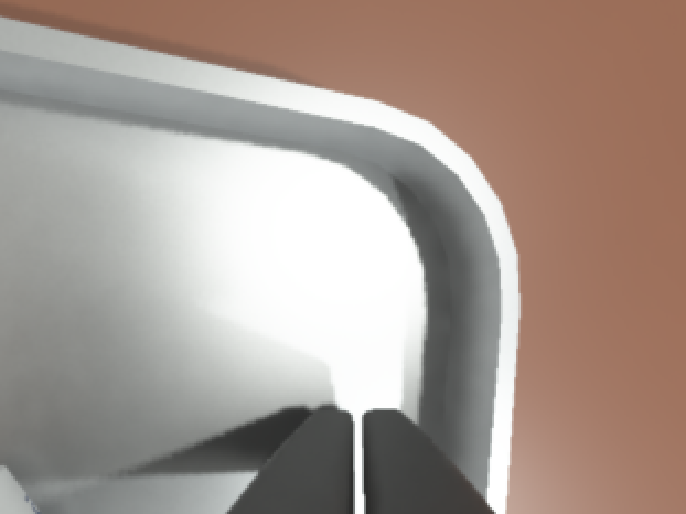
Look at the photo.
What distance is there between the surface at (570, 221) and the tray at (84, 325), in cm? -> 10.8 centimetres
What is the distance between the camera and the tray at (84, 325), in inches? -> 3.3 inches
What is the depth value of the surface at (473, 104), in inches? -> 4.6 inches
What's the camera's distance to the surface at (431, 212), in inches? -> 4.2 inches
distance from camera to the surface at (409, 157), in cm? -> 9.6 centimetres
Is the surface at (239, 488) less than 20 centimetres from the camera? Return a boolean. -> true
